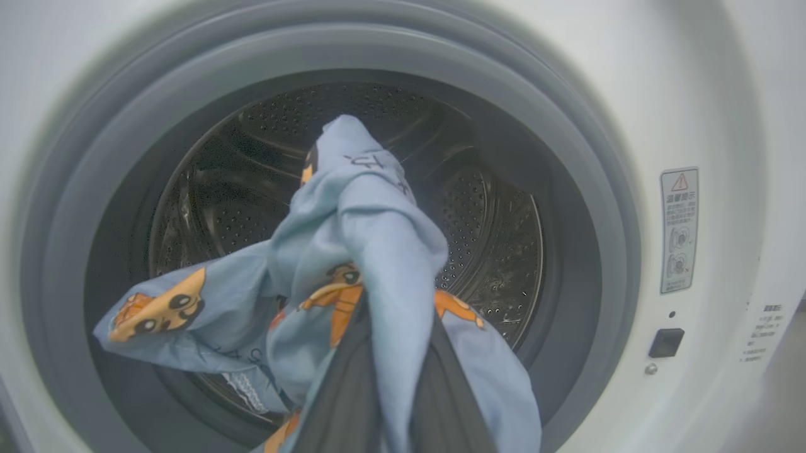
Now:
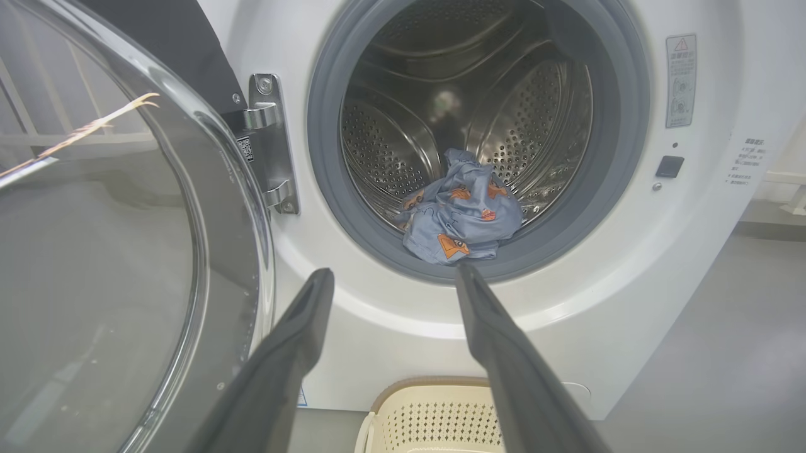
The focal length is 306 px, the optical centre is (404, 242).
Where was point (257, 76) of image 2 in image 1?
out of view
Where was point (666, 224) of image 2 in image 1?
[666, 420]
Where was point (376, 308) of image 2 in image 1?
out of view
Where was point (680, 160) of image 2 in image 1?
[679, 333]
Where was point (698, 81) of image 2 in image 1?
[699, 230]
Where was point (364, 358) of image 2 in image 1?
out of view
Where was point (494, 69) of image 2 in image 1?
[412, 173]
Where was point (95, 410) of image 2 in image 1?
out of view
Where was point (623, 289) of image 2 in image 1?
out of view
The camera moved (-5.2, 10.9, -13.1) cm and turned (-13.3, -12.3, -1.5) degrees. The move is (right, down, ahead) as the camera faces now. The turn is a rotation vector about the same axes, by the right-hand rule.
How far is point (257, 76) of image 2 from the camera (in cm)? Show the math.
Same point in image 1: out of view, so can't triangulate
Estimated depth ≈ 27.3 cm
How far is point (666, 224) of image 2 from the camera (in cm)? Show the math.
Same point in image 1: (666, 420)
Lens distortion: too large to triangulate
Estimated depth ≈ 32.7 cm
